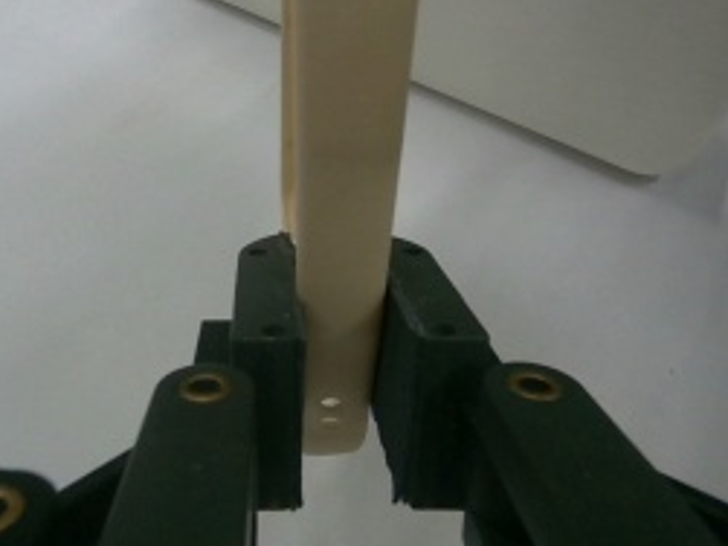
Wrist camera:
Question: From the camera, how far is the case at (346, 114)? No need to be exact. Spell it out.
Answer: seventy millimetres

Question: Which object lies further away from the lens, pixel (503, 457) or the bin at (590, 27)?
Answer: the bin at (590, 27)

Question: I need to know if pixel (68, 230) is closer than 300 millimetres to the camera.
Answer: yes

Question: Say which is more distant from the camera: pixel (100, 56) or pixel (616, 396).
Answer: pixel (100, 56)

Question: Work out how far pixel (59, 338) is from the camera's viewpoint. No need to be exact. Spell it out.
Answer: one hundred eighty millimetres

Question: Is the distance from the camera to pixel (120, 111) greater than the distance to pixel (207, 294)?
Answer: yes

